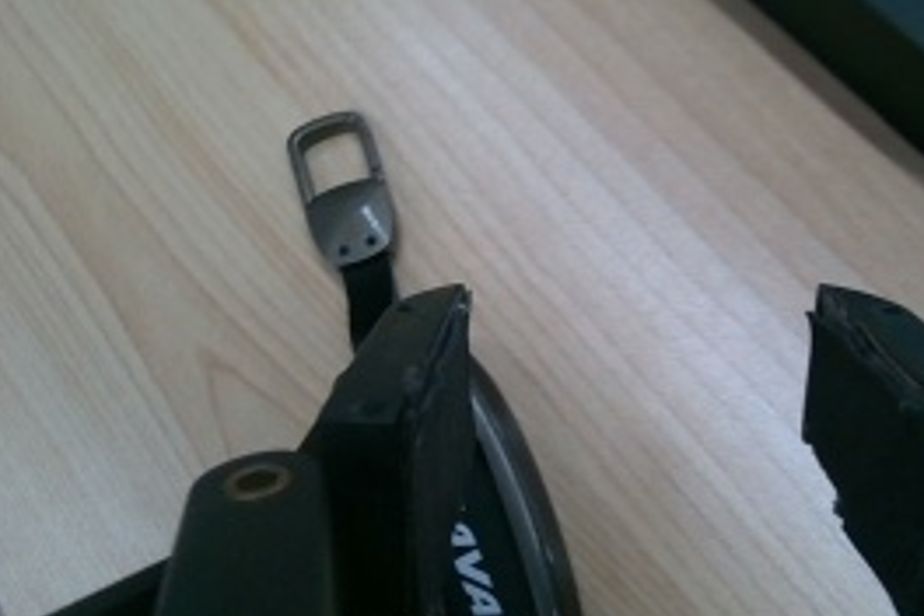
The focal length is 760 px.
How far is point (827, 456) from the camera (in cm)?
9.6
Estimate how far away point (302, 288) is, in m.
0.187
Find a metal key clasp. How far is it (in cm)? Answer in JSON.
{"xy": [348, 211], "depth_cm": 18.2}
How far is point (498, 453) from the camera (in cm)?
16.0
